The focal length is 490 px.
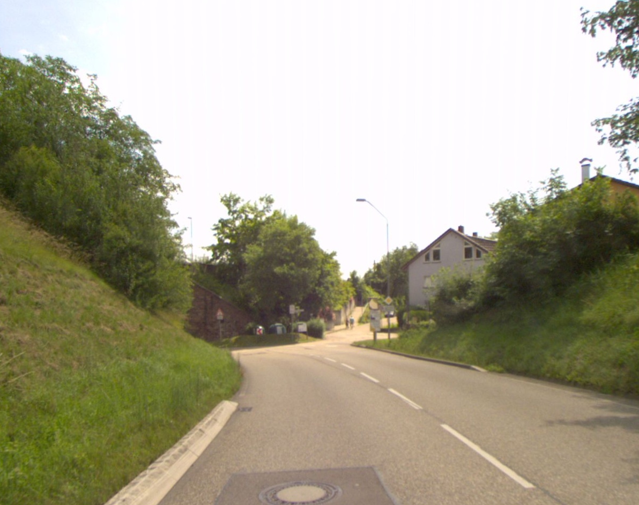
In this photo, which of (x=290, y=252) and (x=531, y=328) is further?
(x=290, y=252)

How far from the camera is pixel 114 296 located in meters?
16.0

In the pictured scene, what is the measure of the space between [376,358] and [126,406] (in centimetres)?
1775

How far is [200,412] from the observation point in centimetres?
782

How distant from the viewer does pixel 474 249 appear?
175 ft

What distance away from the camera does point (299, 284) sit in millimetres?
46321

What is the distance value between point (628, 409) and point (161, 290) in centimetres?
1509

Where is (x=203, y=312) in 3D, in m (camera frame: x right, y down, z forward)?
(-12.44, 6.57, 52.35)

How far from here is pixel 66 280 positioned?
13480 millimetres

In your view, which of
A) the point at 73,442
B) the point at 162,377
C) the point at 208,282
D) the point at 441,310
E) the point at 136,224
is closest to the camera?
the point at 73,442

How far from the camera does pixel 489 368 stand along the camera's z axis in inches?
602

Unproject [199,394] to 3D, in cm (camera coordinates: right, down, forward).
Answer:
(-236, 278, 925)

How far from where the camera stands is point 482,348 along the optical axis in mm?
18270

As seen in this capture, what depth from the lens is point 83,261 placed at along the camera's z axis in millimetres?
17004

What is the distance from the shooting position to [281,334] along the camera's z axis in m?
45.9

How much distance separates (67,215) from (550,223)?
52.2 feet

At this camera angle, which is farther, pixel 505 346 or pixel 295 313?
pixel 295 313

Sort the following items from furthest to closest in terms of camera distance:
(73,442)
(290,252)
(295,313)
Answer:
(295,313)
(290,252)
(73,442)

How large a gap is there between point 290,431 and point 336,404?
8.86 feet

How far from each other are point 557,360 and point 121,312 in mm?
12559

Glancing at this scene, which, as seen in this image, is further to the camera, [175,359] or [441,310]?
[441,310]

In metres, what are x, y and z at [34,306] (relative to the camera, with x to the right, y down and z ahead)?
(-5.47, 1.08, 9.38)

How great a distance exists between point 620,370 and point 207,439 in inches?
350
